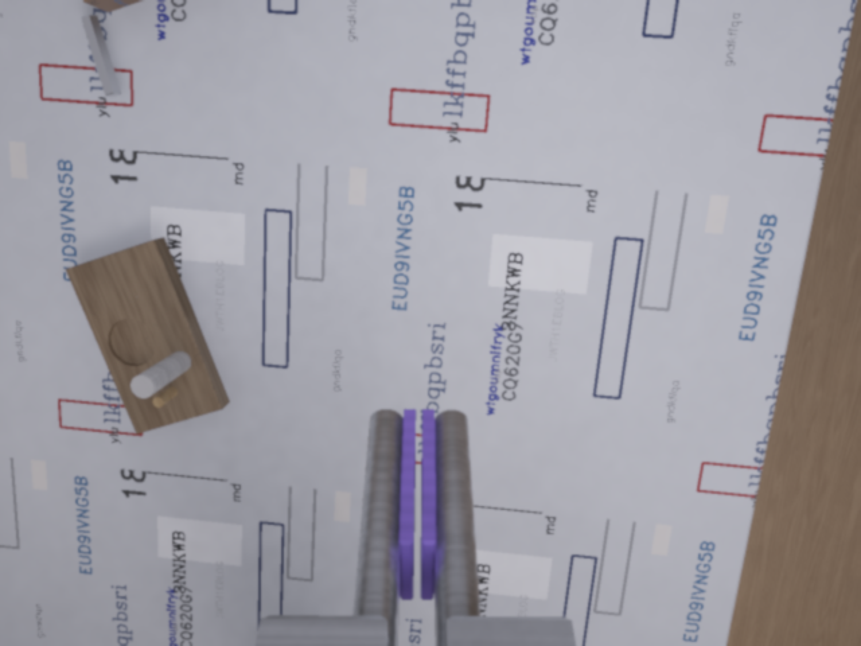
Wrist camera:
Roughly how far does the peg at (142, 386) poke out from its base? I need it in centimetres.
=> 4.5
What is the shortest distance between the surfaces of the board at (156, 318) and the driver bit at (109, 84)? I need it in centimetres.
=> 7.8
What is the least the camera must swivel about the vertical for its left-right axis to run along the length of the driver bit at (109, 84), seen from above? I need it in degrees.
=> 77
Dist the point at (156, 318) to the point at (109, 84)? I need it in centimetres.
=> 12.6
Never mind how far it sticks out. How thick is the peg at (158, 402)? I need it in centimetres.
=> 0.6
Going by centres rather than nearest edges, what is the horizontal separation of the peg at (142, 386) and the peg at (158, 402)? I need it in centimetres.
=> 1.9
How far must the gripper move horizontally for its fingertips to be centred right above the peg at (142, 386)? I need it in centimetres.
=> 16.8
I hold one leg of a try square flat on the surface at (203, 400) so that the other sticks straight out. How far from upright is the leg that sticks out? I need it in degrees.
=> 0
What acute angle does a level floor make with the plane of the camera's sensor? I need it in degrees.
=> 14
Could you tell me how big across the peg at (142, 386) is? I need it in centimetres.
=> 1.2
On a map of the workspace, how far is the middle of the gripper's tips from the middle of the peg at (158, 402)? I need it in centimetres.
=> 18.1
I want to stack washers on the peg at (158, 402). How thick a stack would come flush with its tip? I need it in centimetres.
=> 1.8
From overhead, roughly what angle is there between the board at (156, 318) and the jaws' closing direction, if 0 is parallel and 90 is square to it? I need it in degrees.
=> 71
